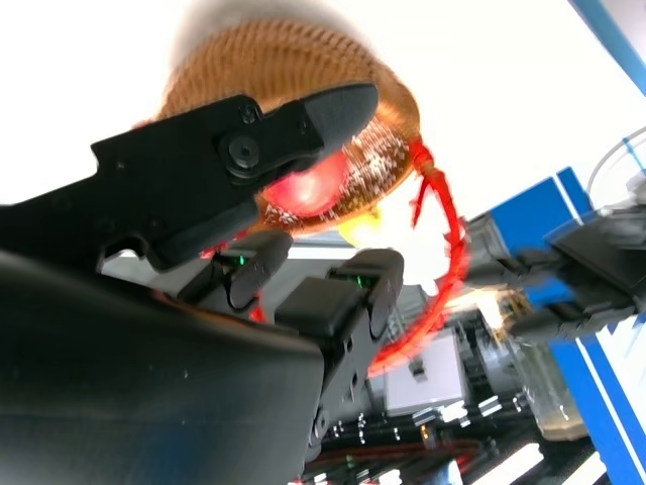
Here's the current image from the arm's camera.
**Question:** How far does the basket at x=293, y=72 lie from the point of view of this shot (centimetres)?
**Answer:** 20.7 centimetres

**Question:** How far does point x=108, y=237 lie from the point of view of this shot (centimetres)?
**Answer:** 6.9 centimetres

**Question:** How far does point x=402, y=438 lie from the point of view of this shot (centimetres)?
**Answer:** 501.2 centimetres

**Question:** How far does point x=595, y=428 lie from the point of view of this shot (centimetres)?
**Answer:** 103.1 centimetres

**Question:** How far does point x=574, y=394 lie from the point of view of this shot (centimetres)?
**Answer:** 106.4 centimetres

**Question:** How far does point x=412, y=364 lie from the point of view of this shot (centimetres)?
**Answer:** 165.0 centimetres

